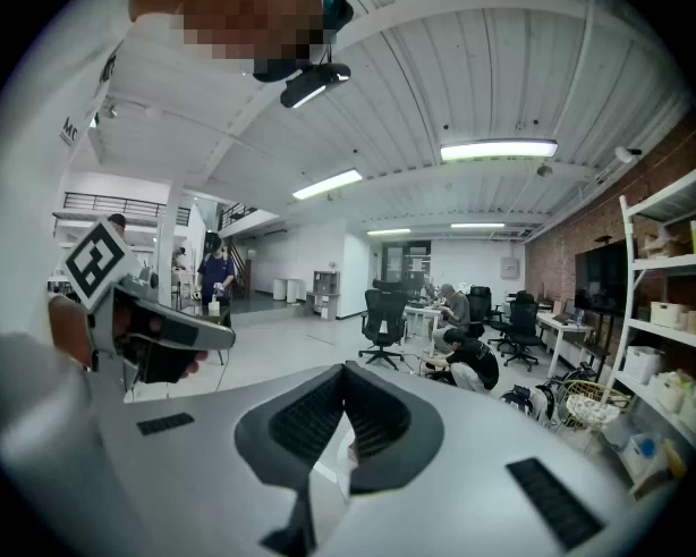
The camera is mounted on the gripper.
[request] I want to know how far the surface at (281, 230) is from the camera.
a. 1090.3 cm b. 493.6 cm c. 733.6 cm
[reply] b
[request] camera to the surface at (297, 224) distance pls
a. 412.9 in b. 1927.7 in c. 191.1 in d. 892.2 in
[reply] c
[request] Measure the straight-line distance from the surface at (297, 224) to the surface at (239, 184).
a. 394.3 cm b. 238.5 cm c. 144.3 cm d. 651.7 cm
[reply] b
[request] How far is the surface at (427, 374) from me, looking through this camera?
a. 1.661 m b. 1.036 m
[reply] a
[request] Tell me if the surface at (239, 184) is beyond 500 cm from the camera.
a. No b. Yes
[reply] a
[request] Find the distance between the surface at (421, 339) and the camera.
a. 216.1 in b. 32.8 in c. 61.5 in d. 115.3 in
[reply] d
